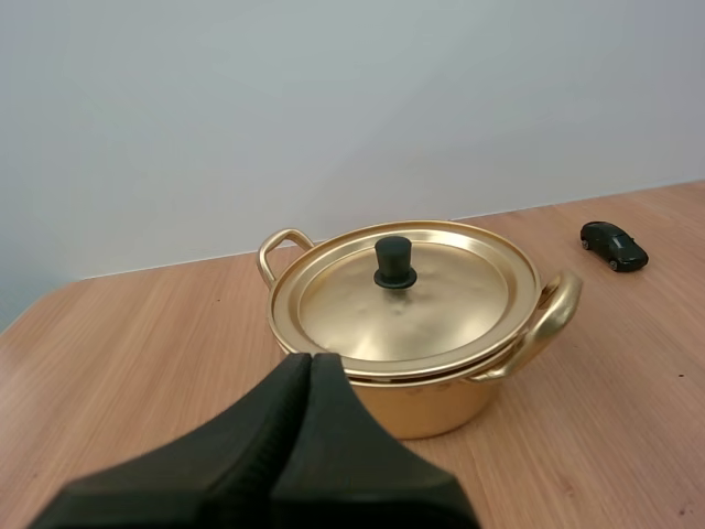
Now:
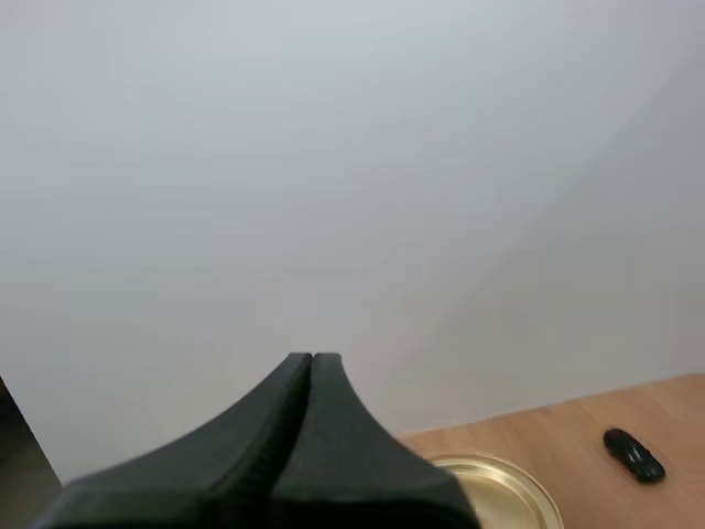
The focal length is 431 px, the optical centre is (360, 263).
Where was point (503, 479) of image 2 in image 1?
[469, 245]
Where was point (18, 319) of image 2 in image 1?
out of view
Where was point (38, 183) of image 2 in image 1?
out of view
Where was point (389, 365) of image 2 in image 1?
[338, 146]
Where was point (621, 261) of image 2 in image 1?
[640, 24]
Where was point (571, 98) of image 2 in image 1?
out of view
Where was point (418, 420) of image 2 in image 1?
[369, 220]
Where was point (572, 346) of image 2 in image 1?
[558, 138]
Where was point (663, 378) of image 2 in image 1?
[650, 187]
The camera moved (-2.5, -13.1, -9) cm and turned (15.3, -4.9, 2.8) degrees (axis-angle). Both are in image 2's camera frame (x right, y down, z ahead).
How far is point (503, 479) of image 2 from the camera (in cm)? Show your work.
Same point in image 1: (469, 245)
Lens distortion: small
Corrected for the turn = (469, 245) rotated by (-15.3, 4.9, -2.8) degrees = (514, 356)
Shift in y = 356 - 479 = -123 px
Pixels from centre = 356 - 263 = 93 px
Depth = (focal length * move down - pixels from centre * move ahead) / shift = (431 * (-13.1) - 93 * (-9)) / (-123) = (-5646.1 - (-837)) / (-123) = -4809.1 / (-123) = 39.1 cm
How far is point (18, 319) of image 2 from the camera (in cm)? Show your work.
Same point in image 1: out of view, so can't triangulate
Estimated depth ~ 50.8 cm
